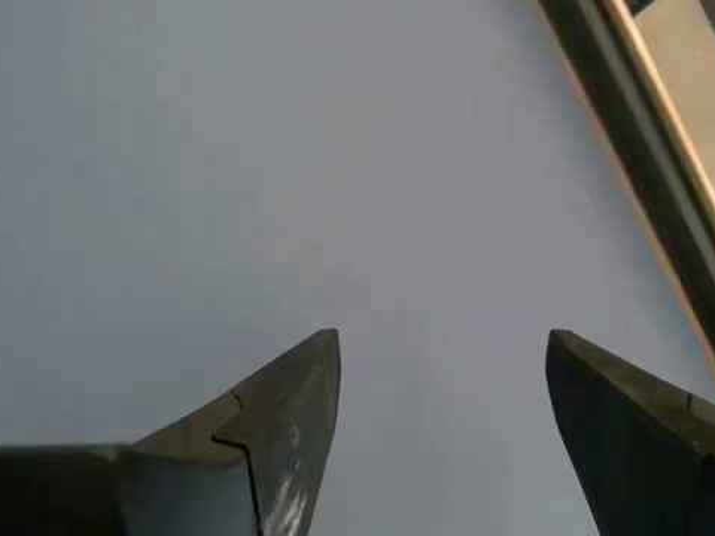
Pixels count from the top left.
Camera-to-spot at pixel 398,46 range, in centimetres?

19.7

Camera-to-spot at pixel 127,26 range, in centimetres?

17.7

Can you tell me which is farther away, the spot at pixel 94,179 or the spot at pixel 647,183?

spot at pixel 647,183

Could you estimate how far the spot at pixel 374,326 is from the camera, in centimetres?

18.7

how far away is the spot at pixel 210,87 from the camera in this shot
(Unit: centimetres)

18.1

Distance of the spot at pixel 484,240 from the lens, in centimetres?

19.9

I'd like to know the distance between the spot at pixel 210,87 and the spot at pixel 94,179. (Unit: centimetres)

5.2

Checking: how far is the spot at pixel 647,183 from the spot at pixel 374,326, in centimetres?

14.9

